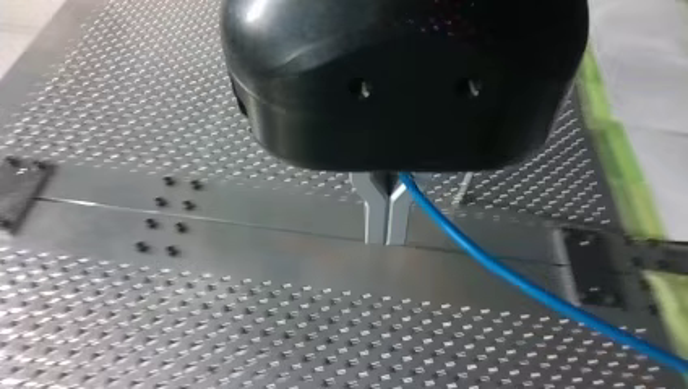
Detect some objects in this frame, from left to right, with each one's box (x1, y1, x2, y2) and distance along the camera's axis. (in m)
black metal bracket: [0, 157, 55, 235]; 0.533 m
black metal bracket: [561, 229, 625, 308]; 0.528 m
black screw: [602, 293, 620, 306]; 0.516 m

